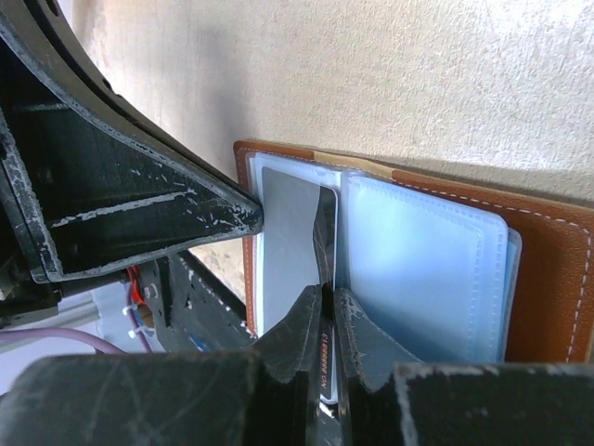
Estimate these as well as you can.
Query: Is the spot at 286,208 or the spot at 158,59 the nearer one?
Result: spot at 286,208
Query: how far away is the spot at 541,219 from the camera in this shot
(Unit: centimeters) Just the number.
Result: 8.8
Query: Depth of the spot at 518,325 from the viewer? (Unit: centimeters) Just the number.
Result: 9.9
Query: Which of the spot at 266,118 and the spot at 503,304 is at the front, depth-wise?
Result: spot at 503,304
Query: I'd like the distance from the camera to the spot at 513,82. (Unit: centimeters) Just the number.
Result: 8.9
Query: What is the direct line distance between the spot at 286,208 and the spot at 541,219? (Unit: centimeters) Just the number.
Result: 9.8
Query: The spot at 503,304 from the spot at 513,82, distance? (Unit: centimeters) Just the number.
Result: 5.2
